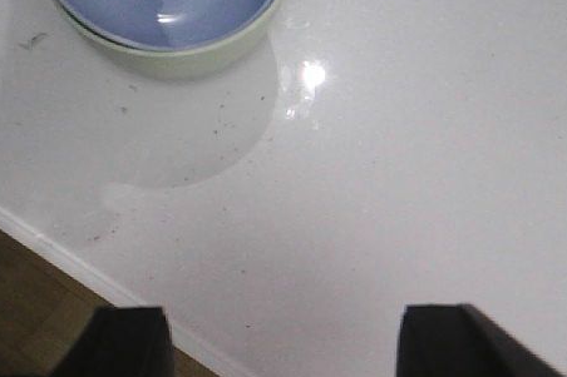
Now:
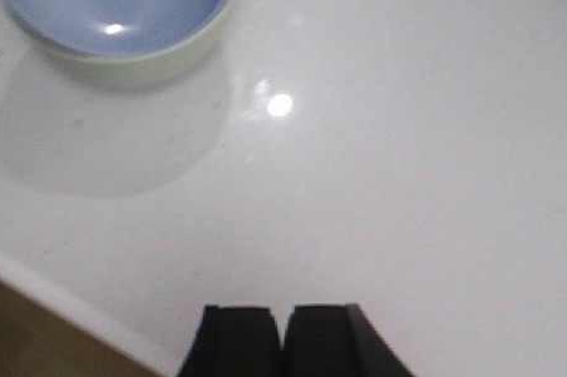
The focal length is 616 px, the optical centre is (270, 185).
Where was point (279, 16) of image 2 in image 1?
[328, 7]
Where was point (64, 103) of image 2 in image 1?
[109, 90]
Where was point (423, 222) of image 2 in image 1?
[470, 228]
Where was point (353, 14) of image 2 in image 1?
[405, 7]
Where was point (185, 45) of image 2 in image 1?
[235, 38]
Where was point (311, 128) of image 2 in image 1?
[358, 125]
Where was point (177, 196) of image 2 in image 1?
[220, 190]
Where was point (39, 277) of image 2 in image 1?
[82, 267]
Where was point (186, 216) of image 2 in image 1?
[229, 211]
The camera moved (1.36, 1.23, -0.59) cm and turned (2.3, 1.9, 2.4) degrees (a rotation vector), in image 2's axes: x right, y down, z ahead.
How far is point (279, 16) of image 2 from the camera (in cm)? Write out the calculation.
In image 1: (328, 7)
Lens distortion: small
Without the rotation = (328, 7) rotated by (-2.3, -1.9, -2.4) degrees = (300, 32)
Disparity in x = 300 − 279 = 21 px
Pixels from centre = 300 − 270 = 30 px
Depth = (focal length × move right − pixels from centre × move ahead) ÷ disparity = (616 × 1.36 − 30 × (-0.59)) ÷ 21 = (837.76 − (-17.7)) ÷ 21 = 855.46 ÷ 21 = 40.7 cm
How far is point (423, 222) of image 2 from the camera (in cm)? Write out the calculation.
In image 1: (470, 228)
Lens distortion: small
Without the rotation = (470, 228) rotated by (-2.3, -1.9, -2.4) degrees = (450, 244)
Disparity in x = 450 − 423 = 27 px
Pixels from centre = 450 − 270 = 180 px
Depth = (focal length × move right − pixels from centre × move ahead) ÷ disparity = (616 × 1.36 − 180 × (-0.59)) ÷ 27 = (837.76 − (-106.2)) ÷ 27 = 943.96 ÷ 27 = 35.0 cm
